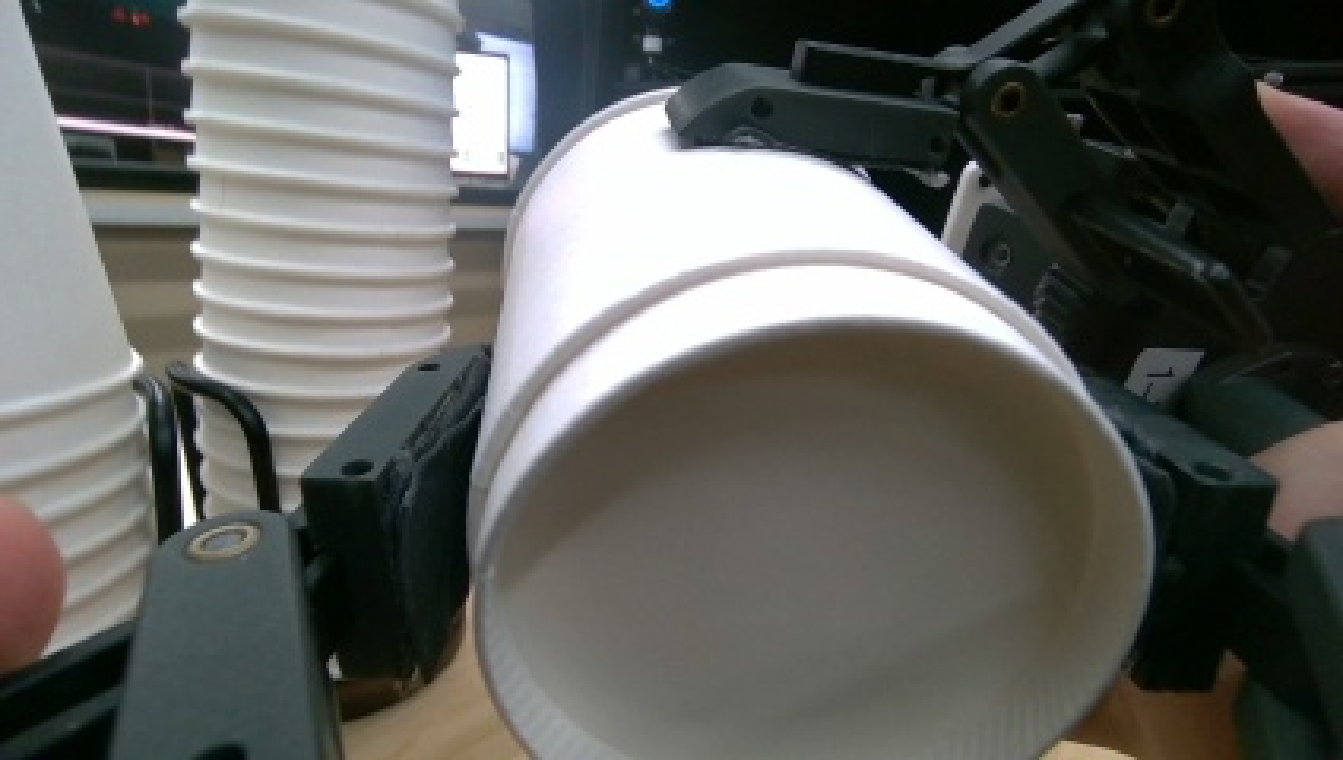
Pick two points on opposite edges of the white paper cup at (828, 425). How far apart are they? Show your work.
Physical span ≈ 5.8 cm
Opposite edges: (486, 425), (1107, 425)
Span in pixels = 1107 - 486 = 621 px
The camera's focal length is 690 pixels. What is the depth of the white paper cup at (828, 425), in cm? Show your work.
Depth = focal length * physical span / span in pixels = 690 * 5.8 / 621 = 6.4 cm
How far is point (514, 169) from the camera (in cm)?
215.2
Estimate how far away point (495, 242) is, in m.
1.87
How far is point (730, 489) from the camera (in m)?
0.07
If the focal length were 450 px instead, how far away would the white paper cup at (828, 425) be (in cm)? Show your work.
Depth = focal length * physical span / span in pixels = 450 * 5.8 / 621 = 4.2 cm
